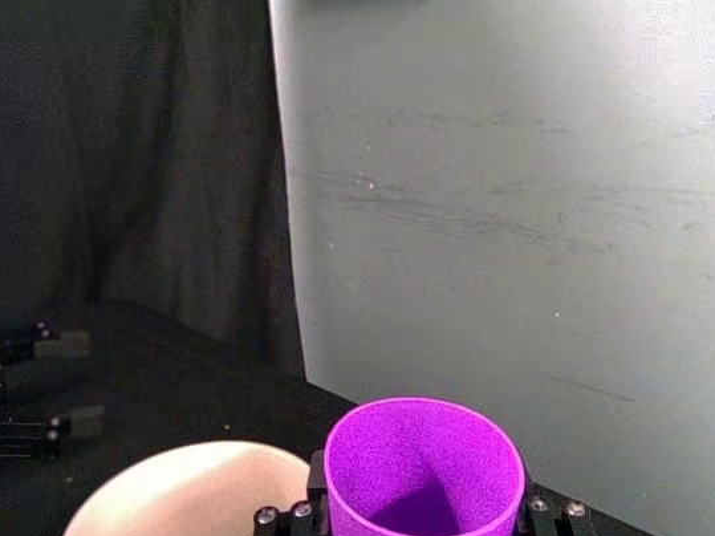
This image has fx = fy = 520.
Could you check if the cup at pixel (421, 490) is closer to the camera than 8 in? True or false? True
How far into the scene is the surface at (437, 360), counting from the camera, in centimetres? 84.0 cm
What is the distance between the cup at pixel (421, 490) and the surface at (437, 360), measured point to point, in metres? 0.692 m
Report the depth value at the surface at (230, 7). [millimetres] 847 mm
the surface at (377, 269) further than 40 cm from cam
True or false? True
